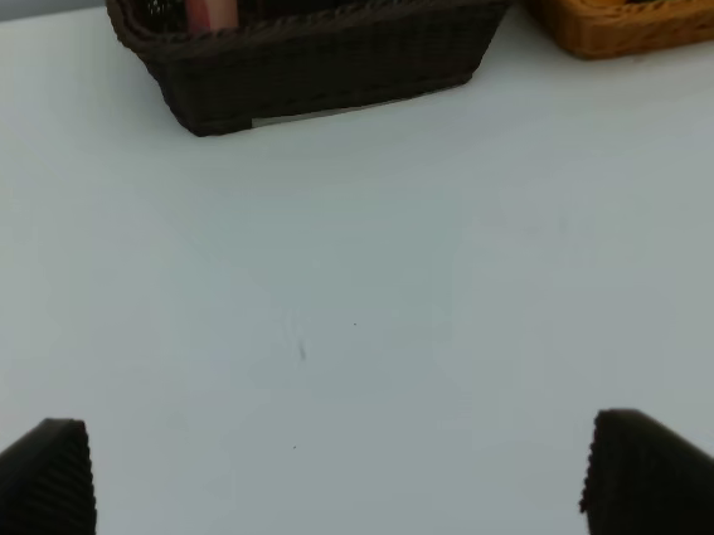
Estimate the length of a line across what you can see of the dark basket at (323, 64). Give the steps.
Real span ≈ 26.7 cm
Edges: (120, 40), (490, 40)
Span in the image = 490 - 120 = 370 px
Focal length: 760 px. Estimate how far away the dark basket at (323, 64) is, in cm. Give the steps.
Distance = focal length * real span / span in the image = 760 * 26.7 / 370 = 54.8 cm
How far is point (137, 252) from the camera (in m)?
0.504
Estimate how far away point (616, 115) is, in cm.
60.3
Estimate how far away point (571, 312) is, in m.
0.488
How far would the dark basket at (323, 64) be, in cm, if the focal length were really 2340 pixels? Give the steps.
Distance = focal length * real span / span in the image = 2340 * 26.7 / 370 = 168.9 cm
